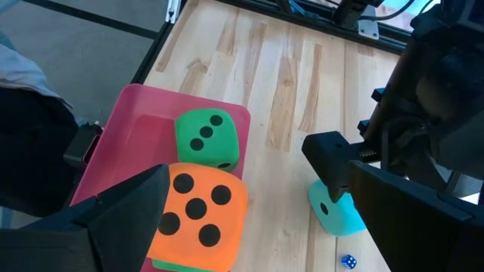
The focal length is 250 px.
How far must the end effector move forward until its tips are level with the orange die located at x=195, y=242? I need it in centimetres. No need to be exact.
Still 5 centimetres.
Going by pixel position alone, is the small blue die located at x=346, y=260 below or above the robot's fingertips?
The small blue die located at x=346, y=260 appears below the robot's fingertips in the picture.
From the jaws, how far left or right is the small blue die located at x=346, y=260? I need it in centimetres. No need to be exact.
Looks like 14 centimetres right.
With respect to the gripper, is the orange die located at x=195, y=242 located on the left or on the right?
From what I can see, left.
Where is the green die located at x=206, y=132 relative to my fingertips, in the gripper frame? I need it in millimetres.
Move the gripper 55 millimetres left, 52 millimetres down and 201 millimetres forward.
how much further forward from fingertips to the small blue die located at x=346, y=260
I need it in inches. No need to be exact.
Close to 7 inches.
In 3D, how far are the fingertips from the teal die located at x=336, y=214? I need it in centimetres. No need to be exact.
25 centimetres.
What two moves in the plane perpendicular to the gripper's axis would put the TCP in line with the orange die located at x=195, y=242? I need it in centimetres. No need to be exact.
Move 4 centimetres left and 9 centimetres down.
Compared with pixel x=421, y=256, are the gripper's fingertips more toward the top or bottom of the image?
The gripper's fingertips are nearer the top of the image than pixel x=421, y=256.
